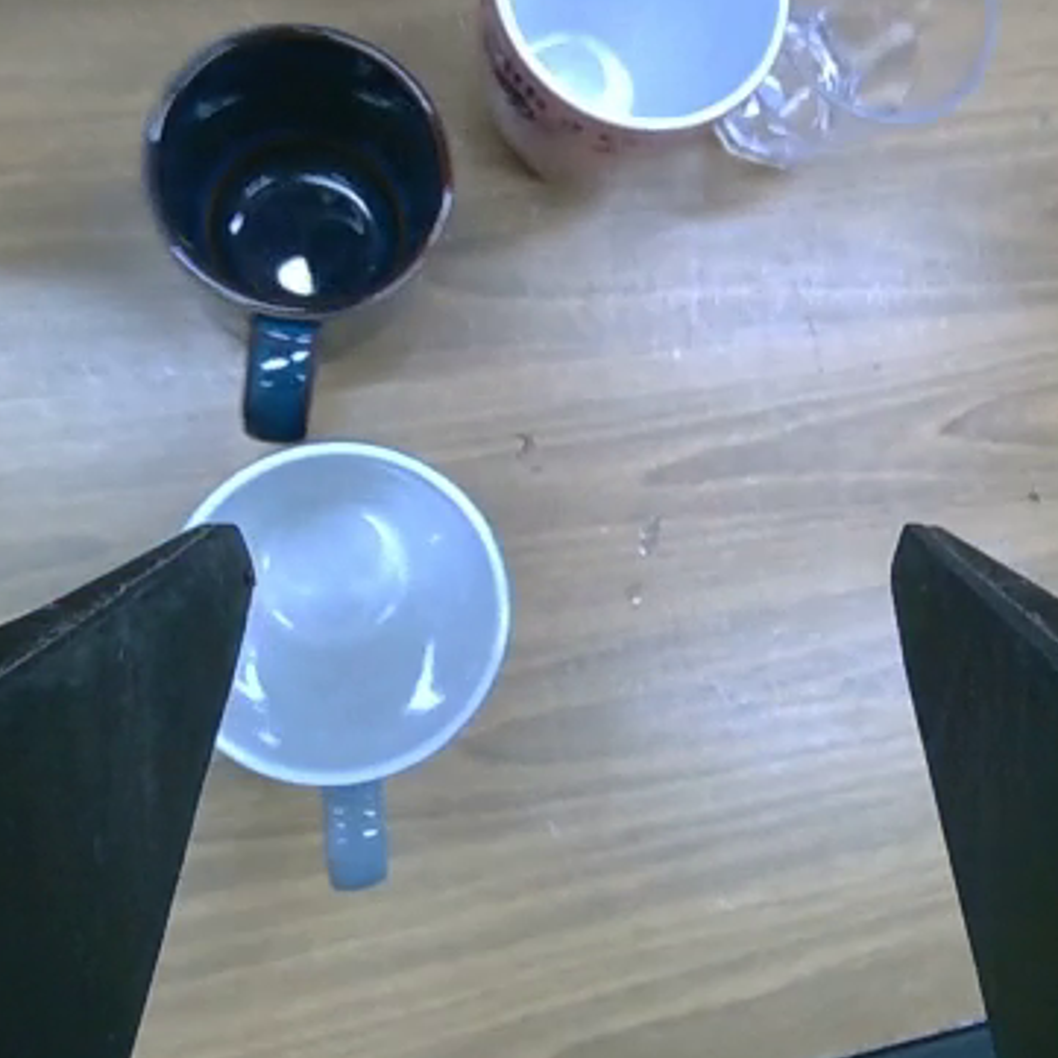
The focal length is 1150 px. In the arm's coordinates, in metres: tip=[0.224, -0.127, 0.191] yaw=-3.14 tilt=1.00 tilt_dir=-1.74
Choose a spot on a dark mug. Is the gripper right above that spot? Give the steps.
Dark mug: pixel (300, 177)
Spot straight below the gripper: (472, 547)
Offset right in the picture ≈ -0.038 m
Offset up in the picture ≈ 0.097 m
Picture right, in the arm's axes = (cos(yaw), sin(yaw)) = (cos(-3.14), sin(-3.14)) = (-1.000, -0.002)
Picture up, in the arm's axes = (-sin(yaw), cos(yaw)) = (0.002, -1.000)
Move = offset right · picture right + offset up · picture up = -0.038 · (-1.000, -0.002) + 0.097 · (0.002, -1.000) = (0.038, -0.097) m
Target = tip + move = (0.224, -0.127) + (0.038, -0.097) = (0.262, -0.224) m
Length of the move = √(0.038² + (-0.097)²) = 0.104 m
Lined up (within 0.02 m)? 0.104 ≥ 0.02, so no
